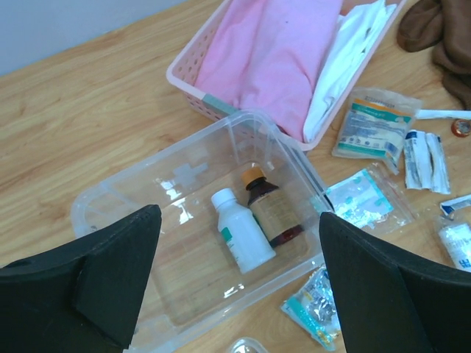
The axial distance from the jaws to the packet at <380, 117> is 24.4 cm.
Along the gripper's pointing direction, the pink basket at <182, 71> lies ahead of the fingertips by 27.0 cm.
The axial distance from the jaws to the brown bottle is 9.1 cm.
